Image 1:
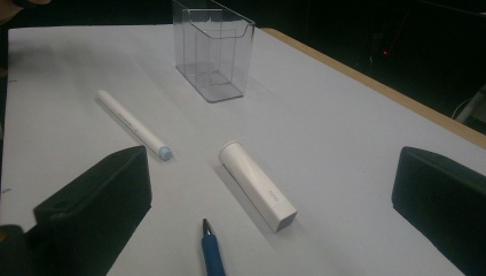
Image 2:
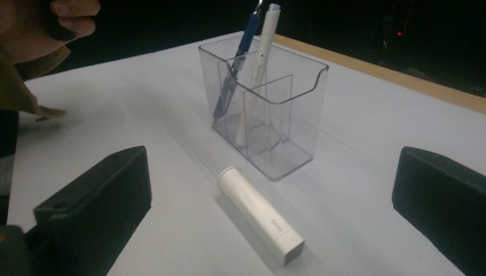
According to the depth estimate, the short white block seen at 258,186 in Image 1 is 0.205 meters from the camera.
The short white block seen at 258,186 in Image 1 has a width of 0.023 meters.
